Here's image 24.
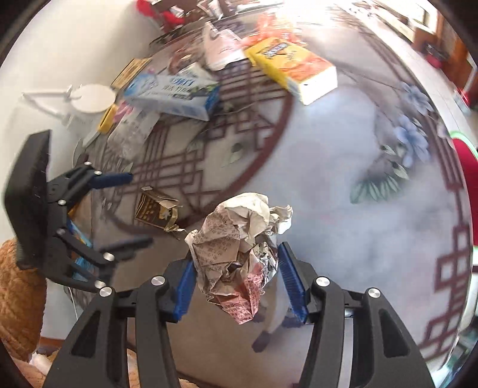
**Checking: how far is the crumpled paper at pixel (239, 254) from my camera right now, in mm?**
105

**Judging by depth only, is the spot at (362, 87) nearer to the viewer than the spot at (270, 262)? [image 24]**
nope

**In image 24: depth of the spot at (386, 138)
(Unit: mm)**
147

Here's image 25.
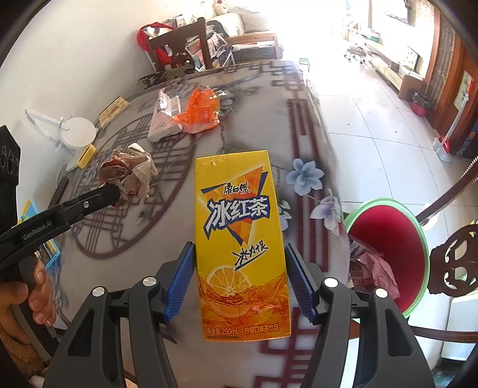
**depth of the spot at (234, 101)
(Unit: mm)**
392

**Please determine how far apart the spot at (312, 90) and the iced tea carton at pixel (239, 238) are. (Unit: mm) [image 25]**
445

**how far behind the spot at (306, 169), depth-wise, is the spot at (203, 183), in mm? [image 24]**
39

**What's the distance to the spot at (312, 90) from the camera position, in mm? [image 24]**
173

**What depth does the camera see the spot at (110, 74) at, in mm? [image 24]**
512

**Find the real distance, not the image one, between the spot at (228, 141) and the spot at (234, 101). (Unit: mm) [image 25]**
141

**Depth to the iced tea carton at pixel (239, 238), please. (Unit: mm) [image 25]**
111

